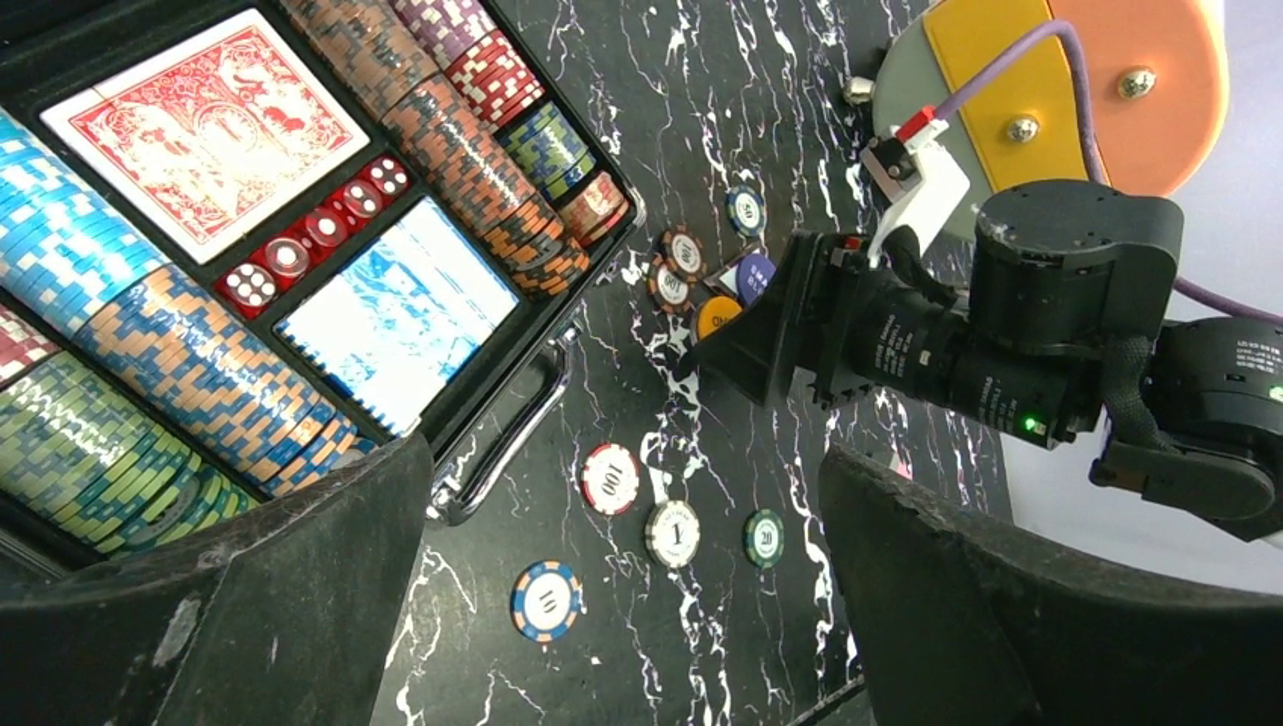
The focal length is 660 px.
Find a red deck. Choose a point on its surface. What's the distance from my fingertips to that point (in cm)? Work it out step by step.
Where the fingertips would meet: at (619, 447), depth ≈ 14.9 cm
Red deck: at (205, 129), depth ≈ 24.4 cm
Ahead = object depth − fingertip depth = 24.4 − 14.9 = 9.5 cm
Right of the fingertips ≈ -15.8 cm
Down from the fingertips ≈ -10.8 cm
Straight-line distance = √(ahead² + right² + down²) = √(9.5² + (-15.8)² + (-10.8)²) = 21.4 cm
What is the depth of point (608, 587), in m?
0.37
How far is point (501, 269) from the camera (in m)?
0.32
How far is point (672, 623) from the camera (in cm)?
39.5
